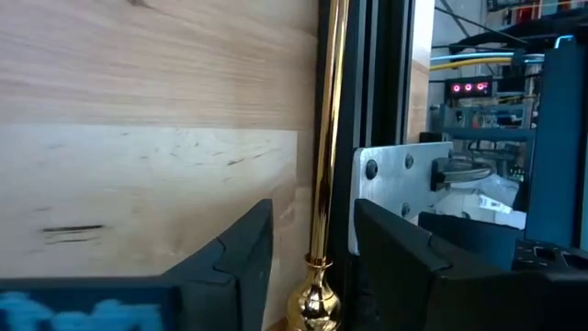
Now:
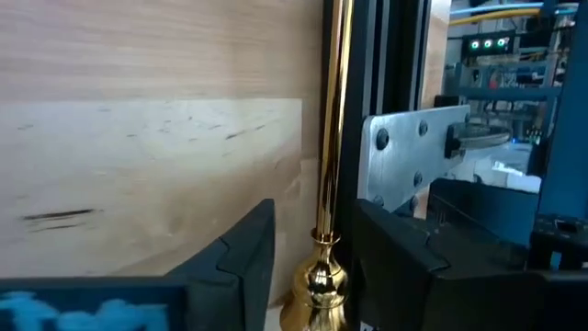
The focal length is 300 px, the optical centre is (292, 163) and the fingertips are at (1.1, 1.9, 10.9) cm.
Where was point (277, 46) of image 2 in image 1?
[276, 83]
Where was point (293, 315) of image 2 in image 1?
out of view
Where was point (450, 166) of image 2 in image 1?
[436, 199]
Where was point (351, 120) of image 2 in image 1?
[343, 151]
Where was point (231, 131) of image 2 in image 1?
[232, 157]
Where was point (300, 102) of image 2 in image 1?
[296, 134]
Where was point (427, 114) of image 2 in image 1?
[413, 148]
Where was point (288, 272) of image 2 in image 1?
[281, 299]
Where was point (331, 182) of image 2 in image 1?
[324, 207]
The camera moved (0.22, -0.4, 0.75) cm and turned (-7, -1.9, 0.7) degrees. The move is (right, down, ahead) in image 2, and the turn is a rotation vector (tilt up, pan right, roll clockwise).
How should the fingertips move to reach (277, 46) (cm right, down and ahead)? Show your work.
In image 1: (276, 83)
Lens distortion: small
Corrected for the turn = (276, 83) rotated by (7, 1.9, -0.7) degrees = (284, 42)
Shift in x = 284 - 277 = 7 px, too small to triangulate
Depth: about 10.5 cm
Right of the camera = (x - centre x) * depth / focal length = (277 - 292) * 10.5 / 300 = -0.5 cm
Down from the camera = (y - centre y) * depth / focal length = (46 - 163) * 10.5 / 300 = -4.1 cm
Offset = (right, down, depth) - fingertips = (-0.5, -4.1, 10.5) - (1.1, 1.9, 10.9) = (-1.6, -6.0, -0.4) cm
If I closed now, would that point be between the fingertips? no
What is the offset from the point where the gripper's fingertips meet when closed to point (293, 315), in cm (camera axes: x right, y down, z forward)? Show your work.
In image 1: out of view, so can't triangulate
Depth: about 12.5 cm
Right of the camera = (x - centre x) * depth / focal length = (293 - 292) * 12.5 / 300 = 0.0 cm
Down from the camera = (y - centre y) * depth / focal length = (315 - 163) * 12.5 / 300 = 6.3 cm
Offset = (right, down, depth) - fingertips = (0.0, 6.3, 12.5) - (1.1, 1.9, 10.9) = (-1.1, 4.4, 1.6) cm
If I closed now, would that point be between the fingertips? no
